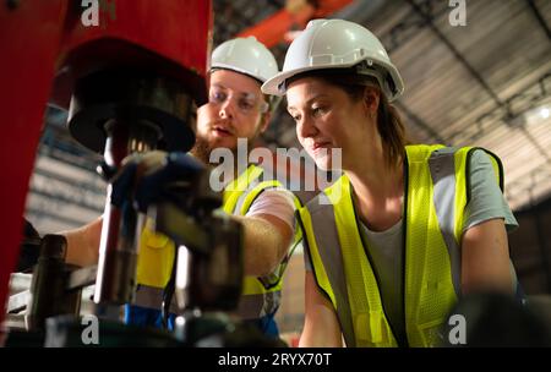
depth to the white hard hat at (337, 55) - 1.64m
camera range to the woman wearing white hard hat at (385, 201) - 1.66m
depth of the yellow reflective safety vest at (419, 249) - 1.57m
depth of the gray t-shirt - 1.61m
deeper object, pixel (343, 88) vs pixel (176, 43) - pixel (343, 88)
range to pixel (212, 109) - 1.90m
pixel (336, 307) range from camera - 1.65m
